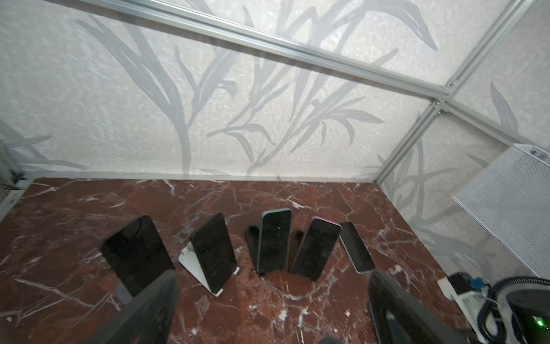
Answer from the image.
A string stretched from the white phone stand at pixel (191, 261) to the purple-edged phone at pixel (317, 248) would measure 278 mm.
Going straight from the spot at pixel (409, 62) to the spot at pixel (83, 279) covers 922 mm.
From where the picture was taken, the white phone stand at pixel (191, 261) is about 418 mm away.
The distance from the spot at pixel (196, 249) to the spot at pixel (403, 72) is 709 mm.
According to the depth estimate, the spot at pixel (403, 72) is 582 mm from the camera.
